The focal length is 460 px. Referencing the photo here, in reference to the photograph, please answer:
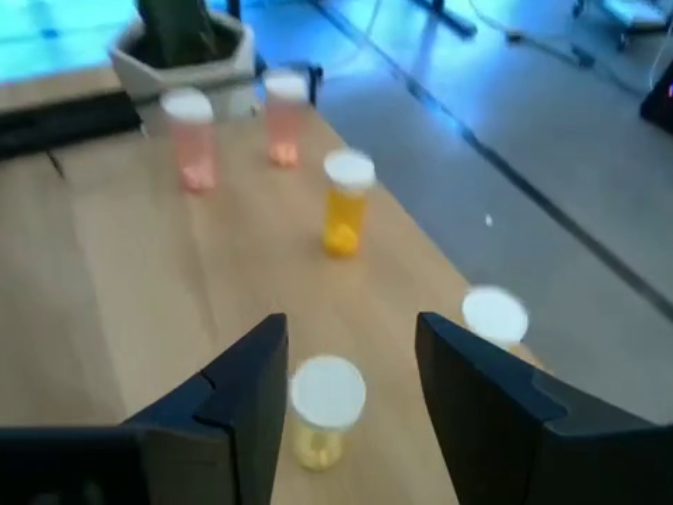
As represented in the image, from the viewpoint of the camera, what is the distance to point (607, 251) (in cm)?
171.8

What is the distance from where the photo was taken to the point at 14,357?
361 millimetres

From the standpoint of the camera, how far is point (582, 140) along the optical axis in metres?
2.178

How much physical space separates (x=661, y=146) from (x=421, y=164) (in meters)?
1.219

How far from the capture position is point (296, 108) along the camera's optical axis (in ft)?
0.966

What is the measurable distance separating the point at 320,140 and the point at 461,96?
220.9 cm

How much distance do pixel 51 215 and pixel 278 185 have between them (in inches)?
11.84

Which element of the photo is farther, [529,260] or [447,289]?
[529,260]

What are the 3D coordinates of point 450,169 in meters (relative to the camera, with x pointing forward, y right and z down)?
(1.941, 0.479, -0.352)

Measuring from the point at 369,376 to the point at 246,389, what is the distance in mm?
170

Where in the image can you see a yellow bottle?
[321,407]

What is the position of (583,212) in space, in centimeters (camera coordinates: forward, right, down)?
(185.2, 98.6, -16.0)

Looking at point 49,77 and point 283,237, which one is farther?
point 49,77

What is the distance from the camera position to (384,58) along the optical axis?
2.511 m

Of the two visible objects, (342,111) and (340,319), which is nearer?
(340,319)

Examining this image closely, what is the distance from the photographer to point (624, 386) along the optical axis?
4.453 feet

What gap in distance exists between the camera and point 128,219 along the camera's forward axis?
0.916ft

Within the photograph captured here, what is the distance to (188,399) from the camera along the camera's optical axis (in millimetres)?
64
